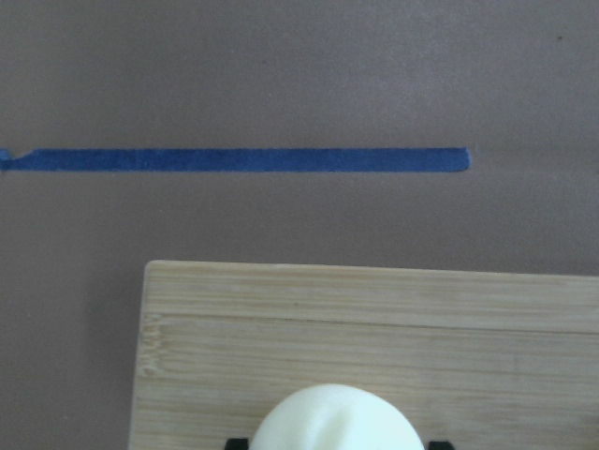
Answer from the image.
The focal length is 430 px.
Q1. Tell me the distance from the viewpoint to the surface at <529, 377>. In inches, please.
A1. 5.9

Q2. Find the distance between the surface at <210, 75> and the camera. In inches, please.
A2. 7.5

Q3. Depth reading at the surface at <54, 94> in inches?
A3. 7.6

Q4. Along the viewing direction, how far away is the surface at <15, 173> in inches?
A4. 7.5

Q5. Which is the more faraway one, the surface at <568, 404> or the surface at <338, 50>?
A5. surface at <338, 50>

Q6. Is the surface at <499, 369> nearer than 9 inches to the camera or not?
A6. Yes.

